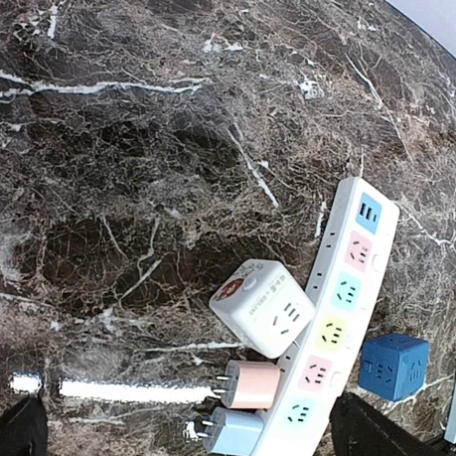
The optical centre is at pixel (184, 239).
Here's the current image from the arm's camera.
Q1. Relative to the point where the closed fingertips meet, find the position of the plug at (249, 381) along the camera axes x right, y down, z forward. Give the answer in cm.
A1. (5.3, 6.7, 17.9)

